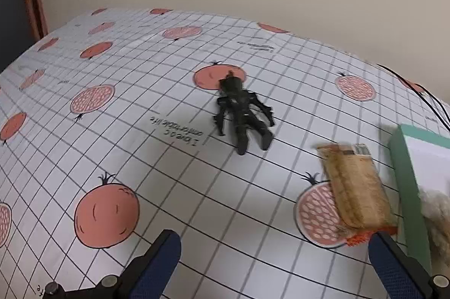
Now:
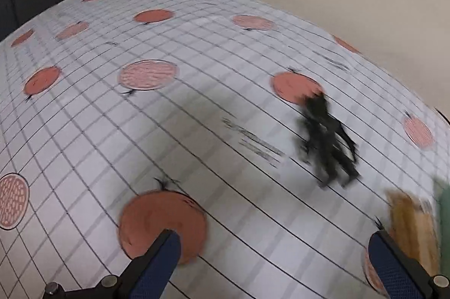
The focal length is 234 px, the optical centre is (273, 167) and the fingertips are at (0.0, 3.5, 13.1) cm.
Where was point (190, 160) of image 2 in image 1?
[124, 156]
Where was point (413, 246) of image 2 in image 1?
[349, 192]
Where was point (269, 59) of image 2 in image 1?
[194, 59]
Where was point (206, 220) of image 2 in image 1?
[138, 201]
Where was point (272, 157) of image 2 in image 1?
[192, 138]
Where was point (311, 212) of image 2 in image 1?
[230, 177]
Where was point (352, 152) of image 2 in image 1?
[268, 116]
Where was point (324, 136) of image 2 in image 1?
[235, 108]
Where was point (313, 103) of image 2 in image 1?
[225, 83]
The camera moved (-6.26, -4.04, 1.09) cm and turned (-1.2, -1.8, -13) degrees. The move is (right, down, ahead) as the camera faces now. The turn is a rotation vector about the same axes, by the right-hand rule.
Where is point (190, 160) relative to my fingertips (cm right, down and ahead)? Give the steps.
In image 1: (124, 156)
Lens distortion: too large to triangulate
Depth ~ 18.6 cm
Right of the camera ~ -6.9 cm
Down from the camera ~ -0.6 cm
Offset = (right, down, depth) - fingertips = (-6.9, -0.6, 18.6) - (0.0, 3.5, 13.1) = (-6.9, -4.1, 5.5) cm
Between the fingers? no
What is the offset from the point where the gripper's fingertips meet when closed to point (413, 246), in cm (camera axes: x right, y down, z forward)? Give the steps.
In image 1: (349, 192)
Lens distortion: too large to triangulate
Depth ~ 17.3 cm
Right of the camera ~ 12.6 cm
Down from the camera ~ 7.1 cm
Offset = (right, down, depth) - fingertips = (12.6, 7.1, 17.3) - (0.0, 3.5, 13.1) = (12.6, 3.6, 4.2) cm
Between the fingers? no
